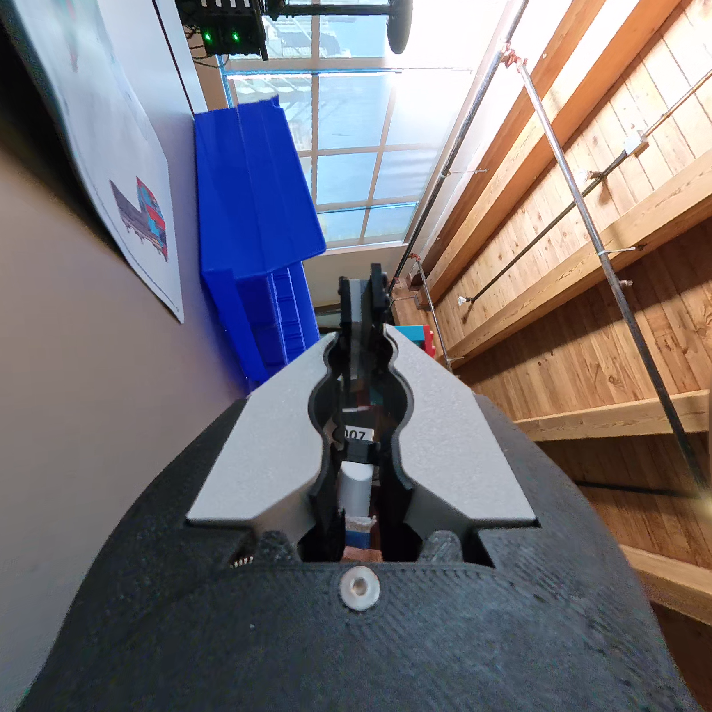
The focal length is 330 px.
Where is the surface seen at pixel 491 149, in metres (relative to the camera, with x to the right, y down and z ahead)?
(1.349, -2.049, 3.346)

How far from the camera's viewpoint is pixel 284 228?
290mm

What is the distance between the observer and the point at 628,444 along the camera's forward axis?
2738 millimetres

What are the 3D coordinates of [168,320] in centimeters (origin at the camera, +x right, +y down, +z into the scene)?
(-10.3, -1.9, 18.3)

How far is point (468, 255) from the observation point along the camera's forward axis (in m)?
4.39

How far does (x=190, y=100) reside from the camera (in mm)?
403

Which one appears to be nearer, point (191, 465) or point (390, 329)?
point (191, 465)

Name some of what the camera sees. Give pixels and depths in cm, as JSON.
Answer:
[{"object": "model", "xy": [362, 298], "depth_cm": 12.2}]

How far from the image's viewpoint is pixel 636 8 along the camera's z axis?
1965 mm

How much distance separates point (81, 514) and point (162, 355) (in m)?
0.09

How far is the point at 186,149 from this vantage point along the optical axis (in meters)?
0.33

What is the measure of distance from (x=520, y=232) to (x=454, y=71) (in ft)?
5.23

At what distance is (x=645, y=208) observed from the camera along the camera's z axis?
205.0 cm

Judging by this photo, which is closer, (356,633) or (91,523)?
(356,633)

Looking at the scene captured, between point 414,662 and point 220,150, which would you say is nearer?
point 414,662

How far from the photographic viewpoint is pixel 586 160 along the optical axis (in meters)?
2.71

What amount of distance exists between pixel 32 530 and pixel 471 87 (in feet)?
12.55

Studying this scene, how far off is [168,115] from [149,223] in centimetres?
16.6
